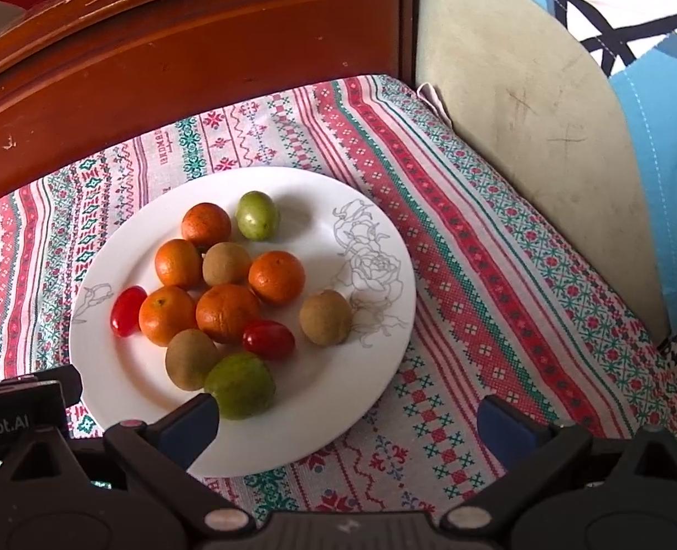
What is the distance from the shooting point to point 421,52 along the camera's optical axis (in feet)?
1.156

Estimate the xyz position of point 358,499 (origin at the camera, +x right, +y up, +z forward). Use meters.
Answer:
(0.008, -0.100, 0.164)

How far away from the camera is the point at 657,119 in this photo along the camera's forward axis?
14.5 cm

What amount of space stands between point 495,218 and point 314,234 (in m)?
0.114

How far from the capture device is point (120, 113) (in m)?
0.302

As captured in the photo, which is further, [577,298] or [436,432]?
[577,298]

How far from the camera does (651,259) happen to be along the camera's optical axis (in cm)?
17.8

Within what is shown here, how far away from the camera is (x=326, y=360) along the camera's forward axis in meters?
0.201

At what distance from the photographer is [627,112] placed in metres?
0.160

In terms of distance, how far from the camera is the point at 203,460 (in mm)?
166

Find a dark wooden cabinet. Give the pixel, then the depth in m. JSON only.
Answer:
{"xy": [159, 73], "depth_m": 0.290}

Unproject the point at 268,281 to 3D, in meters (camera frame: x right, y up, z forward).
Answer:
(-0.036, -0.003, 0.209)

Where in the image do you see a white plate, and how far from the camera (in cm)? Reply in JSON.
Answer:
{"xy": [381, 349], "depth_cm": 19.7}

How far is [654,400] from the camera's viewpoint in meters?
0.164

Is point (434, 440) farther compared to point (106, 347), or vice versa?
point (106, 347)

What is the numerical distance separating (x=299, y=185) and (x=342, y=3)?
175mm

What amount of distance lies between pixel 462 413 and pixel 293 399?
82 mm

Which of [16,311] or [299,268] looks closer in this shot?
[299,268]

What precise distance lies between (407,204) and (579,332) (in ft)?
0.448
